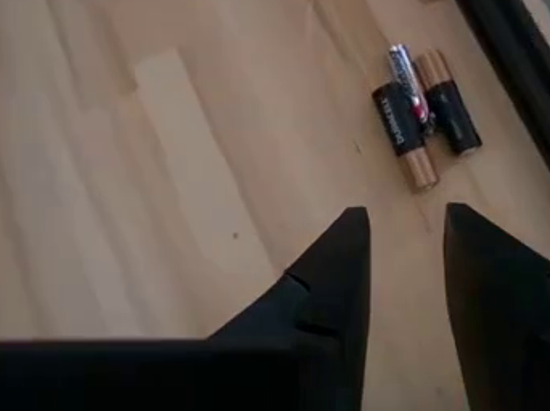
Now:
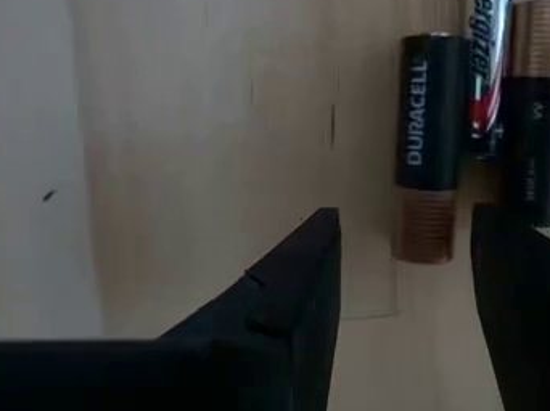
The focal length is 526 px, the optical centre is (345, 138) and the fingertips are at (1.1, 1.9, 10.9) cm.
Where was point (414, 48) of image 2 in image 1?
[378, 94]
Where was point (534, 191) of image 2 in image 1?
[460, 133]
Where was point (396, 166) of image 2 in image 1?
[393, 147]
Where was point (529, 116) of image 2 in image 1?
[442, 102]
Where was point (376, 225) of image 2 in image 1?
[397, 181]
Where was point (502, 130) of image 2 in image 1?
[433, 114]
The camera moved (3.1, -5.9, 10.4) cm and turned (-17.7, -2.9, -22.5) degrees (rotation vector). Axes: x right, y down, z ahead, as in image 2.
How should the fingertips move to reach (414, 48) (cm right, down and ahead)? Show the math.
Same point in image 1: (378, 94)
Lens distortion: small
Corrected for the turn = (378, 94) rotated by (17.7, 2.9, 22.5) degrees = (457, -52)
Disparity in y = -52 − 48 = -100 px
Pixels from centre = -52 − 138 = -190 px
Depth = (focal length × move down − pixels from centre × move ahead) / disparity = (526 × (-5.9) − (-190) × 10.4) / (-100) = (-3103.4 − (-1976)) / (-100) = -1127.4 / (-100) = 11.3 cm
Right of the camera = (x − centre x) × depth / focal length = (414 − 345) × 11.3 / 526 = 1.5 cm
Down from the camera = (y − centre y) × depth / focal length = (48 − 138) × 11.3 / 526 = -1.9 cm
Offset = (right, down, depth) − fingertips = (1.5, -1.9, 11.3) − (1.1, 1.9, 10.9) = (0.4, -3.8, 0.4) cm
If I closed now, would that point be between the fingertips? no
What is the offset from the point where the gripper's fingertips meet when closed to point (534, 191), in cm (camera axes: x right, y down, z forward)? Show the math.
Same point in image 1: (460, 133)
Lens distortion: small
Corrected for the turn = (460, 133) rotated by (17.7, 2.9, 22.5) degrees = (518, 21)
Disparity in y = 21 − 191 = -170 px
Pixels from centre = 21 − 138 = -117 px
Depth = (focal length × move down − pixels from centre × move ahead) / disparity = (526 × (-5.9) − (-117) × 10.4) / (-170) = (-3103.4 − (-1216.8)) / (-170) = -1886.6 / (-170) = 11.1 cm
Right of the camera = (x − centre x) × depth / focal length = (534 − 345) × 11.1 / 526 = 4.0 cm
Down from the camera = (y − centre y) × depth / focal length = (191 − 138) × 11.1 / 526 = 1.1 cm
Offset = (right, down, depth) − fingertips = (4.0, 1.1, 11.1) − (1.1, 1.9, 10.9) = (2.9, -0.8, 0.2) cm
If I closed now, would that point be between the fingertips? maybe
